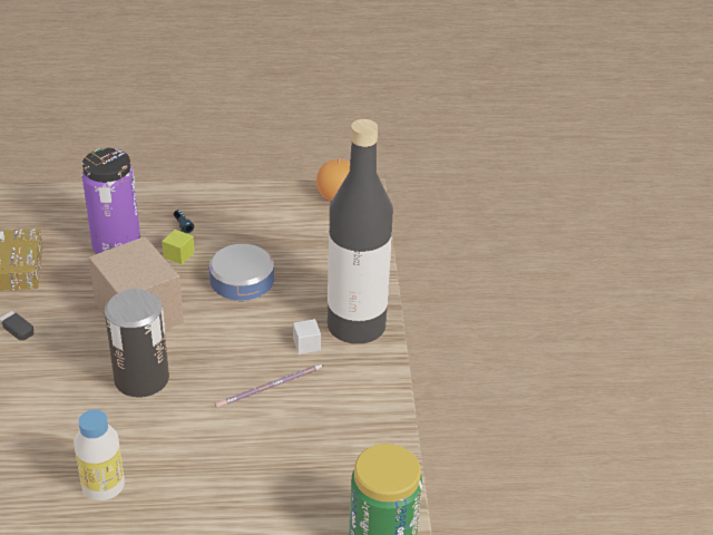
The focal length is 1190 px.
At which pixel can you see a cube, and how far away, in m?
[306, 337], 1.475 m

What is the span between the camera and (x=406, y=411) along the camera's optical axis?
1.421 meters

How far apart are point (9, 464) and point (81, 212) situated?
46.9 cm

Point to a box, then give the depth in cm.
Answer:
(11,260), 156.7 cm

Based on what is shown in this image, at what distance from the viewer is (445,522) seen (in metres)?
2.232

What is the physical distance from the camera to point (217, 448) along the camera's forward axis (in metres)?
1.368

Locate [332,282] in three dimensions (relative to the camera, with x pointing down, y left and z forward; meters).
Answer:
(0.018, 0.029, 1.466)

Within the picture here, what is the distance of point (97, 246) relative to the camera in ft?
5.282

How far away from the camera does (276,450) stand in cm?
136.8

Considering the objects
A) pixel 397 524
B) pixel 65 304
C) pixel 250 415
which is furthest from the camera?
pixel 65 304

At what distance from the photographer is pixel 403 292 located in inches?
107.53

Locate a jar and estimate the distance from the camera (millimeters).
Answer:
(386, 492), 1178 millimeters

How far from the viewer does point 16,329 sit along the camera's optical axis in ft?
4.886

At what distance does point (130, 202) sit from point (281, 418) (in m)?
0.377

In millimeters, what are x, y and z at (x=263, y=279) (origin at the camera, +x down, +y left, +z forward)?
(15, 121, 1552)

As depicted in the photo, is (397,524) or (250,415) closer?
(397,524)

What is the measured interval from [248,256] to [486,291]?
1245 mm

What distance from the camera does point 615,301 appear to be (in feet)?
8.955

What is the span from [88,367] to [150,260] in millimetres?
154

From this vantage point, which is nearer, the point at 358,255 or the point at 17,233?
the point at 358,255
